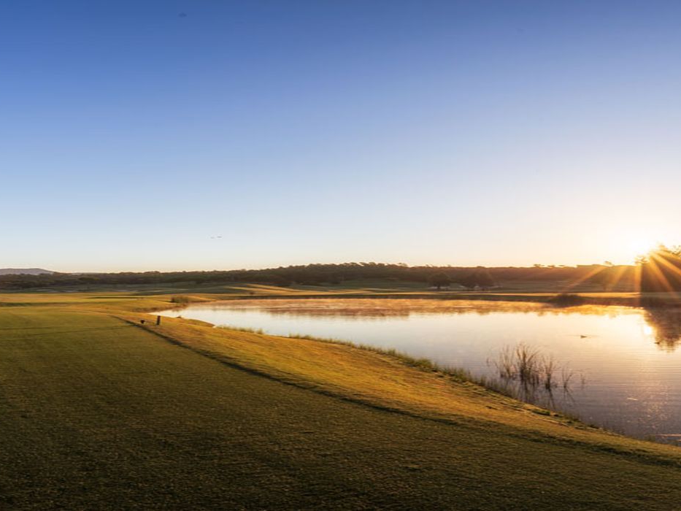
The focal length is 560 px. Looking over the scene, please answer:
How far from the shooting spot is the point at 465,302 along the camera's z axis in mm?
59683

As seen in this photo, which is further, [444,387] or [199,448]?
[444,387]

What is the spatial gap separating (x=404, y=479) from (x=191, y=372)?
6716mm

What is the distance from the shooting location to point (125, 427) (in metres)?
7.29

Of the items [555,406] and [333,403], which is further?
[555,406]

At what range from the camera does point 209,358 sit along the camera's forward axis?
13.4 meters

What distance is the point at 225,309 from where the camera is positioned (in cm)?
4950

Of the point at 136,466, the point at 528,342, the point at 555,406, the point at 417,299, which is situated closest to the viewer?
the point at 136,466

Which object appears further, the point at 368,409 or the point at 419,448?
the point at 368,409

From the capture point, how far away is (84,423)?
7463 mm

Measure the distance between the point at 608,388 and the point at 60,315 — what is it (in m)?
20.5

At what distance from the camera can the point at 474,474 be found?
5962mm

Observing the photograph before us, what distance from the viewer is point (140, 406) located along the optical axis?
8.40 m

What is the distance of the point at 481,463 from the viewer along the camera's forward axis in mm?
6329

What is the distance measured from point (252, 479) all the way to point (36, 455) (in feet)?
8.41

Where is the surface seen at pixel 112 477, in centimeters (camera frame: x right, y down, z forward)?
(-230, 222, 557)

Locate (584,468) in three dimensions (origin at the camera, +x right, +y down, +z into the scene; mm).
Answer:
(2680, 2345, 6237)

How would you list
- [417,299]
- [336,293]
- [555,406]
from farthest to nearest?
1. [336,293]
2. [417,299]
3. [555,406]

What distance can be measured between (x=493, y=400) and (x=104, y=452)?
917cm

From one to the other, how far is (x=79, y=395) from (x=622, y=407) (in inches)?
457

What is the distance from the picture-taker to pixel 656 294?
60168 millimetres

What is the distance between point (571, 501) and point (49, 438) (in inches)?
233

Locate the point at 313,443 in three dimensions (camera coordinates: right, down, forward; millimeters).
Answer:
(-335, 2291, 6822)
